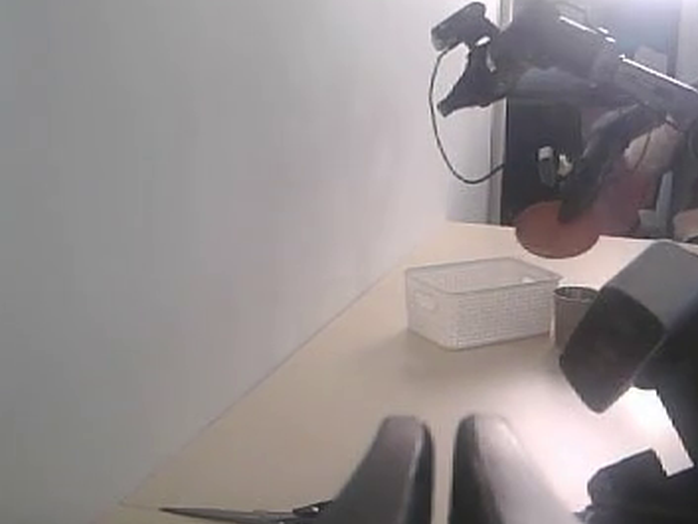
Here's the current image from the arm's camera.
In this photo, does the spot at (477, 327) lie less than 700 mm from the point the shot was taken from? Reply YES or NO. NO
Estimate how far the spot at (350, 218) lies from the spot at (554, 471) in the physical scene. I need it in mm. 570 mm
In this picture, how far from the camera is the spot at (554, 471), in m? 0.869 m
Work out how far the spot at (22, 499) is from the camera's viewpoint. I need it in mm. 754 mm
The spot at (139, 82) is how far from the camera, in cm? 81.1 cm
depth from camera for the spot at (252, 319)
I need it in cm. 108.3 cm
